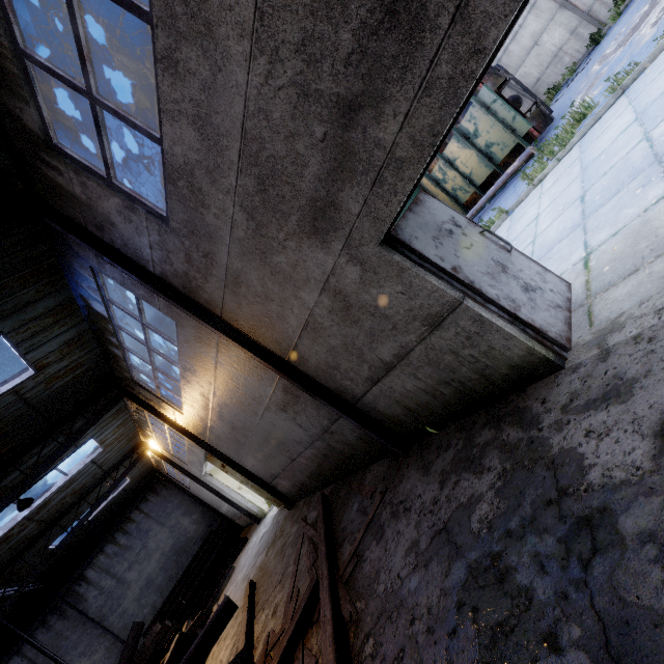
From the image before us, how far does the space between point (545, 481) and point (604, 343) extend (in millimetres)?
1353

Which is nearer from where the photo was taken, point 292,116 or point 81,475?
point 292,116

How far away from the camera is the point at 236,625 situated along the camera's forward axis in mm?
9219

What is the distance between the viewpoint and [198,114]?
10.5 feet

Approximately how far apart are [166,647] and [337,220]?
1480cm

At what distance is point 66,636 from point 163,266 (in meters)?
26.0

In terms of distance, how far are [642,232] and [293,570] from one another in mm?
8365

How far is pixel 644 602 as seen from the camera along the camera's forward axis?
168cm

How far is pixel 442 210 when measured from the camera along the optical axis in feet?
13.1

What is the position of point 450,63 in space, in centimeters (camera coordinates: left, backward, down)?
(-77, -214, -173)

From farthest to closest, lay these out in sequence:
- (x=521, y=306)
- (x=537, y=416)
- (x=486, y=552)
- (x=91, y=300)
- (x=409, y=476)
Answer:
1. (x=91, y=300)
2. (x=409, y=476)
3. (x=521, y=306)
4. (x=537, y=416)
5. (x=486, y=552)

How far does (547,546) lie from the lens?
2.33 m

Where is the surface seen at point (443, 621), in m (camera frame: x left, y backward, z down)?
(-0.93, -2.77, 2.42)

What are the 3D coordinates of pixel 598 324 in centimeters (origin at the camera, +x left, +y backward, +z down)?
(-269, -336, -8)

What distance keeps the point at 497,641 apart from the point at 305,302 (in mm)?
3572

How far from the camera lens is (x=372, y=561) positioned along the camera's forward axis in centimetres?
442

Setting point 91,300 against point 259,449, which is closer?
point 91,300

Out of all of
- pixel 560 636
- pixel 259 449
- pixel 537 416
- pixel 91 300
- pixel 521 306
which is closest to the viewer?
pixel 560 636

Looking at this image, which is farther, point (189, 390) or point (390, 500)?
point (189, 390)

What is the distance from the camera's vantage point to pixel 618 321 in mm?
3037

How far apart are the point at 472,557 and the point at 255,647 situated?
633 cm

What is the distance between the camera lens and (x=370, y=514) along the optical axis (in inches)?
207

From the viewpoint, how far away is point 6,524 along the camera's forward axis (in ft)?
41.3
